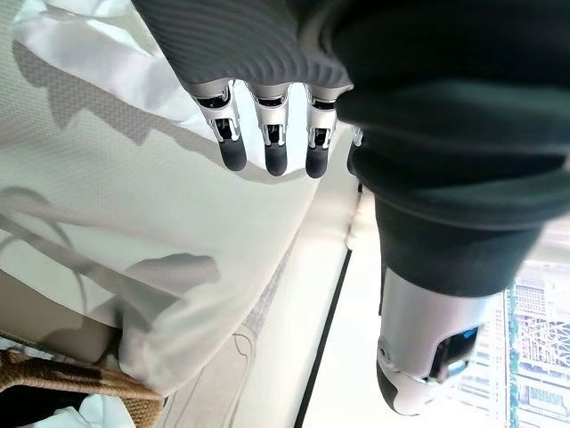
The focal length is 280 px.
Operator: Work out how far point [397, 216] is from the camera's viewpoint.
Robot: Roughly 3.1 inches
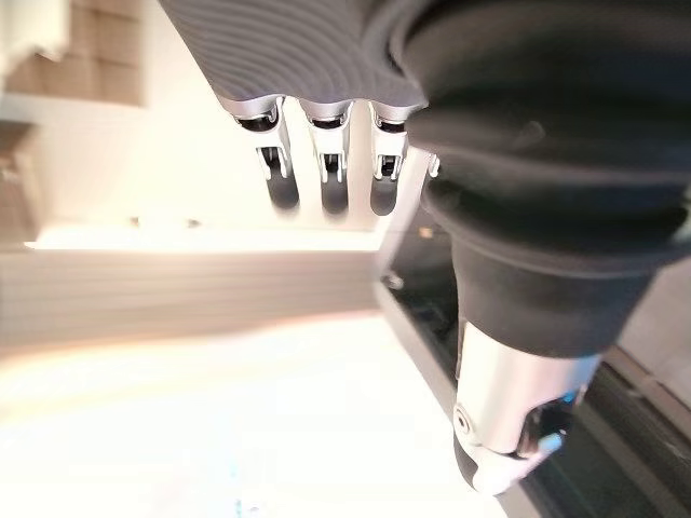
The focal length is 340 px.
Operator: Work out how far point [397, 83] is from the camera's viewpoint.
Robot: Roughly 3.3 inches
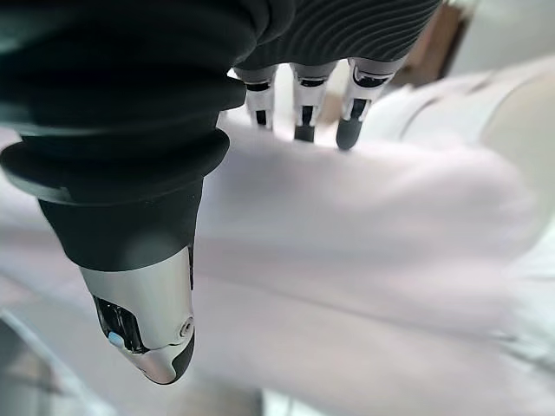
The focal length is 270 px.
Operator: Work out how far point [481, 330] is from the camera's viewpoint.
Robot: Roughly 9.9 inches
